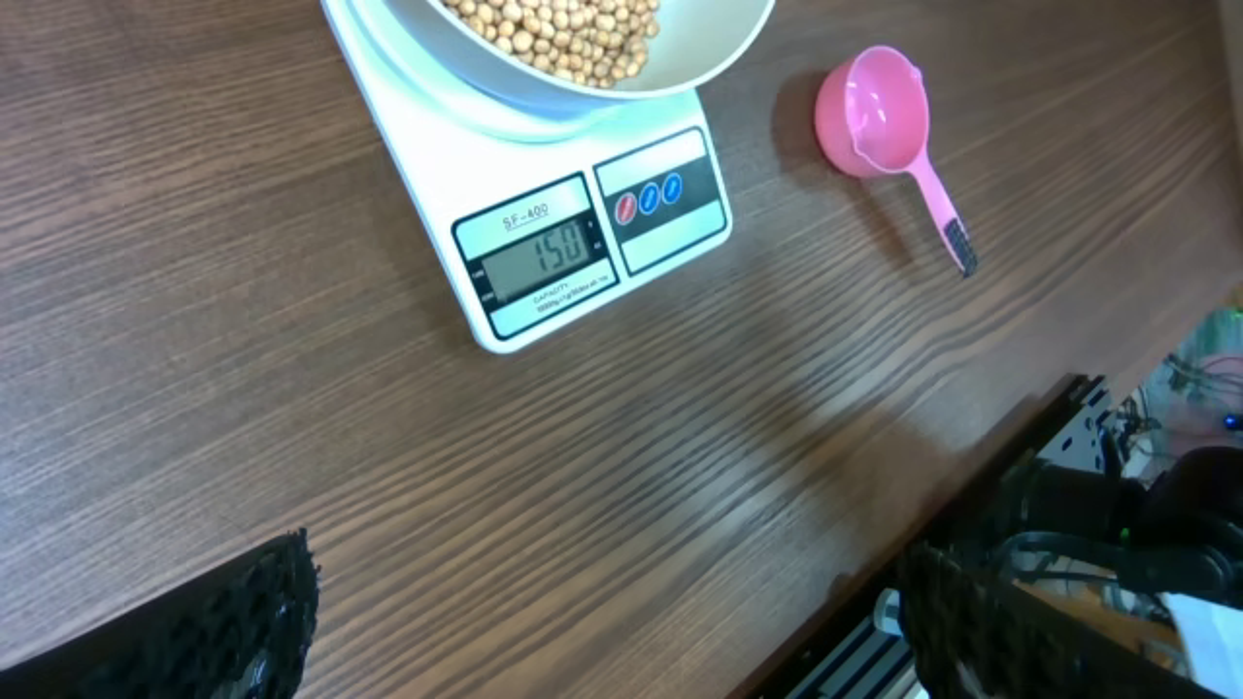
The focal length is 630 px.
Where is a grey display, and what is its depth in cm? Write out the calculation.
Location: (550, 253)
Edges: (489, 283), (584, 237)
Size in the image = √((584 - 489)² + (283 - 237)²) = 106 px
Real size ≈ 4.9 cm
Distance = focal length · real size / size in the image = 630 · 4.9 / 106 = 29.1 cm
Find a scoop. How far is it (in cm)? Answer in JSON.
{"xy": [874, 119], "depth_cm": 39.1}
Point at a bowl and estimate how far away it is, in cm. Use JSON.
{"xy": [709, 28], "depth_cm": 24.7}
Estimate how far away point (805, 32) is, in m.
0.377
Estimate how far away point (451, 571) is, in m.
0.281
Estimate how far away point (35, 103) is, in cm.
20.9
